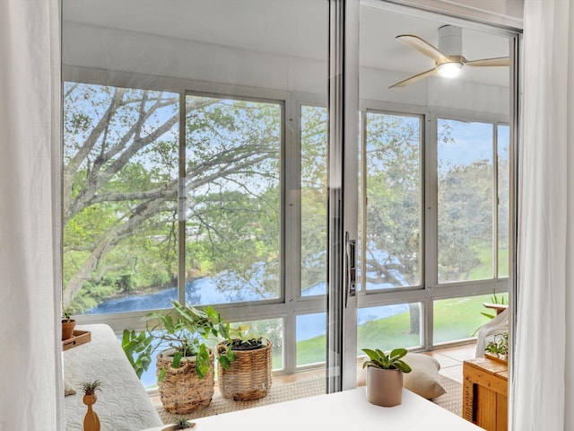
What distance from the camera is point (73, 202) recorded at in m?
1.29

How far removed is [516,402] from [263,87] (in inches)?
65.3

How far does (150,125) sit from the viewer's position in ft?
4.57

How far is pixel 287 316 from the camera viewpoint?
5.35 feet

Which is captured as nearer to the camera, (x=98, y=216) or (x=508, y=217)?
(x=98, y=216)

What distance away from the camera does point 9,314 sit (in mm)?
1045

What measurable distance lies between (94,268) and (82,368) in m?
0.31

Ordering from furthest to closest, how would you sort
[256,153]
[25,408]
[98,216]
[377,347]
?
[377,347] > [256,153] > [98,216] > [25,408]

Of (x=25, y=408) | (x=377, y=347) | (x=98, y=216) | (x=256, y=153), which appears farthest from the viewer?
(x=377, y=347)

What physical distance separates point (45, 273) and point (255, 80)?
93cm

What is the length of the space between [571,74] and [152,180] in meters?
1.68

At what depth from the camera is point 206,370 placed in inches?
58.6

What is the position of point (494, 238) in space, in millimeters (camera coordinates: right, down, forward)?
(1015, 112, 2092)

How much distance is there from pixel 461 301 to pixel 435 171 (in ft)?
2.09

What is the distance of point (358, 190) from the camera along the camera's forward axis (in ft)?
5.71

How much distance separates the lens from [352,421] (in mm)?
1424

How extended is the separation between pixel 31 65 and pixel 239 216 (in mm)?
760

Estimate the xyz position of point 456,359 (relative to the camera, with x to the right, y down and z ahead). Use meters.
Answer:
(0.85, 0.73, 2.16)

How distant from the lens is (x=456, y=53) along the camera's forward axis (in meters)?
1.98

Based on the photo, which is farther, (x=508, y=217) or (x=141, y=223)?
(x=508, y=217)

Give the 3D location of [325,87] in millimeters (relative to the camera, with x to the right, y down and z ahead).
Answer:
(149, -500, 1676)

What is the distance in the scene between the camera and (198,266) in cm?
148

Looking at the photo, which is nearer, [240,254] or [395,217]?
[240,254]
